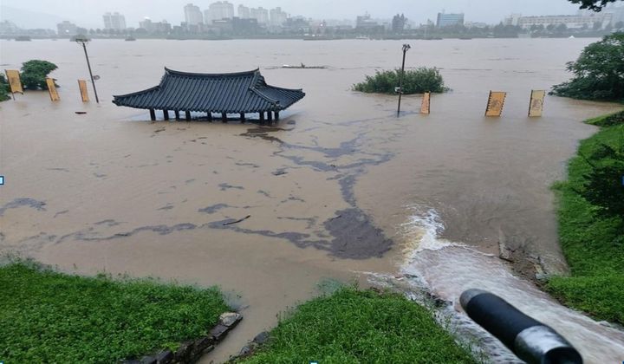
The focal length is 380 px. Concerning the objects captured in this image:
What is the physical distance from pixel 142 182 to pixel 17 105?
1818 cm

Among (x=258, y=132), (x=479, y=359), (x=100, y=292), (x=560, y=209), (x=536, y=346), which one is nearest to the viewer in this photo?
(x=536, y=346)

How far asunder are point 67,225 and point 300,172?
671 centimetres

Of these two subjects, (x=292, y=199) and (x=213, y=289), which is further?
(x=292, y=199)

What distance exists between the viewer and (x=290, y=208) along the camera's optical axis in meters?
10.2

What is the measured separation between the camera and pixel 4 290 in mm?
6184

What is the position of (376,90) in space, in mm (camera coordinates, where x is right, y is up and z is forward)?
(4932, 6984, 28797)

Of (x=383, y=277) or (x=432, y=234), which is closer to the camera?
(x=383, y=277)

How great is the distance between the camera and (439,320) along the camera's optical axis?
19.0 ft

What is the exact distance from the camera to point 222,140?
16.0 metres

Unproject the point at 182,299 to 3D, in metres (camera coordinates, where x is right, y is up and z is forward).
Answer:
(-2.11, -1.91, 6.13)

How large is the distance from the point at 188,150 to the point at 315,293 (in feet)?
32.4

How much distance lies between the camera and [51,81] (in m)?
24.9

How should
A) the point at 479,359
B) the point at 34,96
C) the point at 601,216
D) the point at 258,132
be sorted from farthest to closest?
the point at 34,96, the point at 258,132, the point at 601,216, the point at 479,359

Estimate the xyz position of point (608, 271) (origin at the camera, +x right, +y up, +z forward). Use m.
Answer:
(5.29, -1.60, 6.71)

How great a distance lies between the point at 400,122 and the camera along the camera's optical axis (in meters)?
19.5

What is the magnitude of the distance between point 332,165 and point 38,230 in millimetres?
8648

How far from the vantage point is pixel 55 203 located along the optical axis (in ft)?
34.0

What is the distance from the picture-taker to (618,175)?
7.15 m

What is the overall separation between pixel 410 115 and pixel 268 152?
10.1 meters

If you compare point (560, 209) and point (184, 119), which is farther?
point (184, 119)

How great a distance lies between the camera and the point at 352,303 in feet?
19.1

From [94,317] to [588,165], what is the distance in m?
14.2
